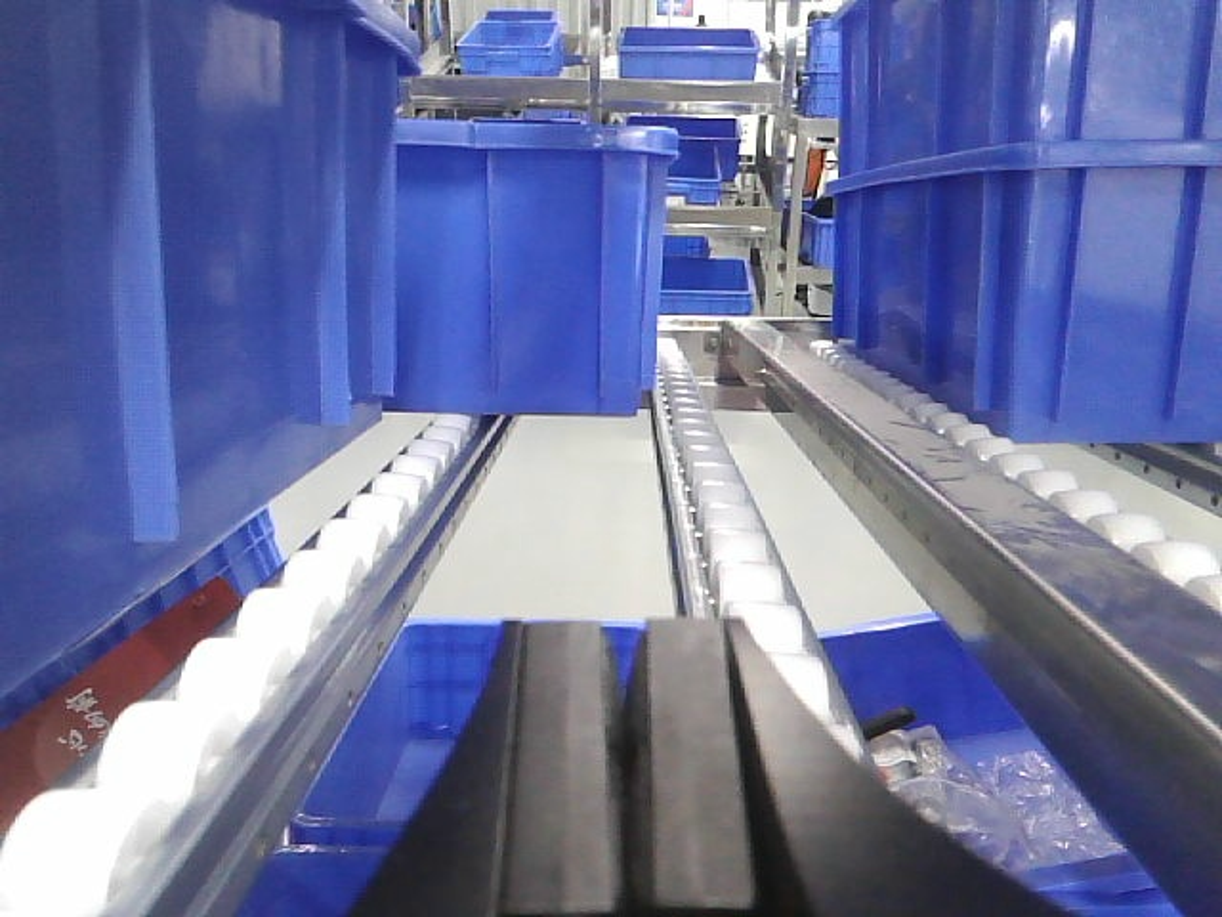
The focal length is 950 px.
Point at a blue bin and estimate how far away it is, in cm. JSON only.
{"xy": [531, 276], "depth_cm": 55.1}
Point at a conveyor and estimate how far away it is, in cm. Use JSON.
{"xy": [1104, 654], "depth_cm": 24.9}
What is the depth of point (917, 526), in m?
0.414
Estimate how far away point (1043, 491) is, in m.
0.460
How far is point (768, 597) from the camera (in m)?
0.333
